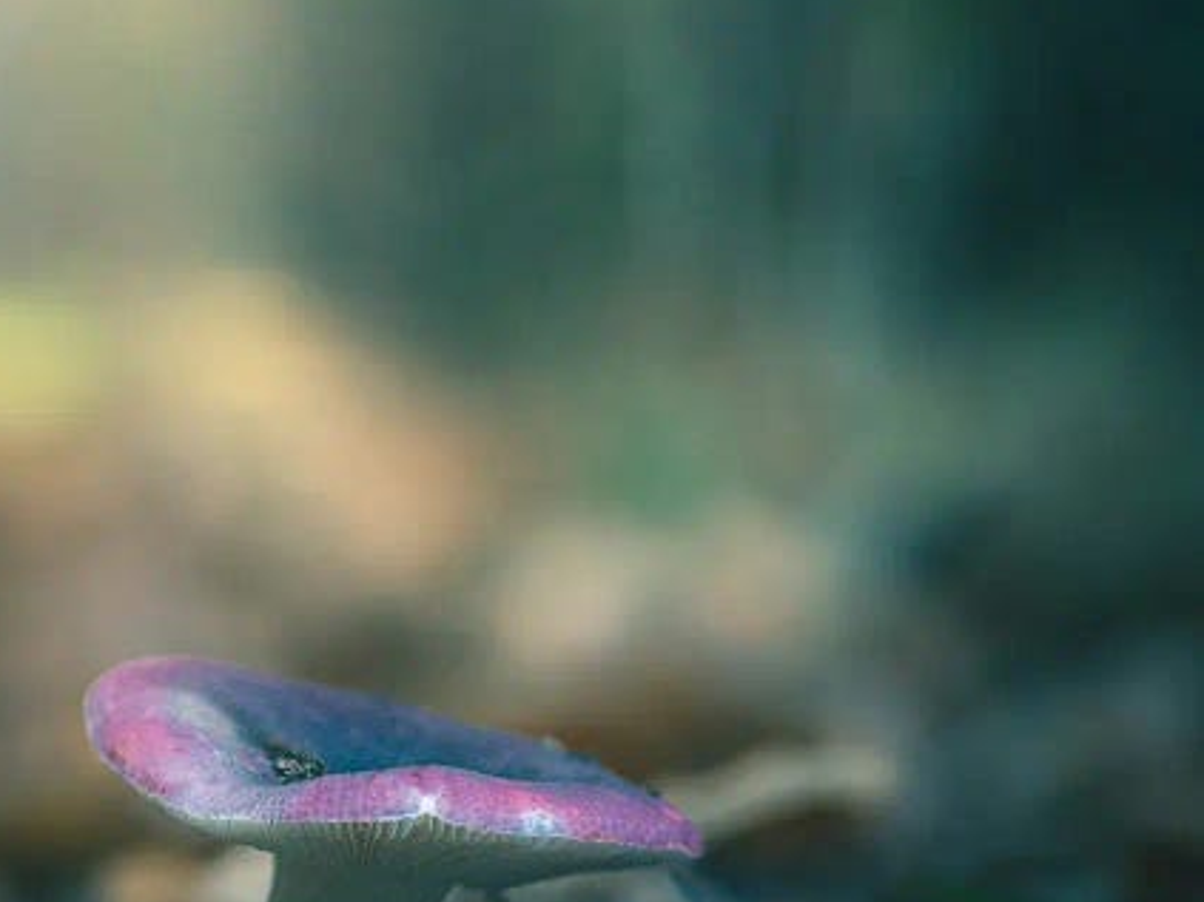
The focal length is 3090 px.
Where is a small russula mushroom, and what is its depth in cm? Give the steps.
Pixel: (354, 840)
Endpoints: (98, 749), (690, 857)
Apparent size = √((690 − 98)² + (857 − 749)²) = 602 px
Actual size ≈ 6.0 cm
Depth = focal length × actual size ÷ apparent size = 3090 × 6.0 ÷ 602 = 30.8 cm
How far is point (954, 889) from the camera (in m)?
0.407
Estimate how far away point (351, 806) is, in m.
0.279
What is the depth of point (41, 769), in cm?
40.9
